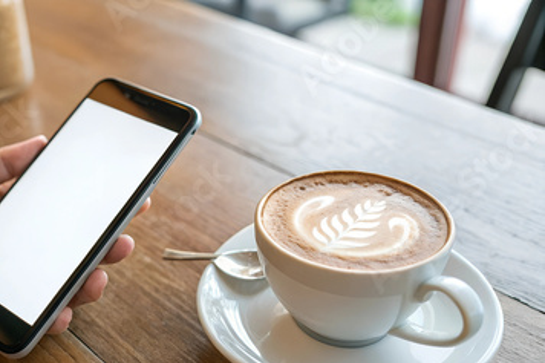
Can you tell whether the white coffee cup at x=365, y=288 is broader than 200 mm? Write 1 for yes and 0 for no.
0

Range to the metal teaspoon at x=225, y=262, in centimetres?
It's 55.1 cm away.

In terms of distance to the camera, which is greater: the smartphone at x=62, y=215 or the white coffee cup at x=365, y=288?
The smartphone is further away.

